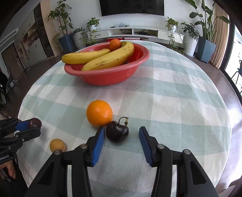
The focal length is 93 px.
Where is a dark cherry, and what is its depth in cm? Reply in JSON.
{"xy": [117, 131], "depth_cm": 11.1}
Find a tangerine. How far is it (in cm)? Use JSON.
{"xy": [115, 44], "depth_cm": 20.9}
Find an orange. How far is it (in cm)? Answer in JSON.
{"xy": [99, 113], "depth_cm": 11.8}
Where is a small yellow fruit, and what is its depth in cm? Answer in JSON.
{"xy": [57, 145], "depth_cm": 10.2}
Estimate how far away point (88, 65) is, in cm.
14.9
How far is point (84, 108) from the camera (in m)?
0.162
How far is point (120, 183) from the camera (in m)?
0.086
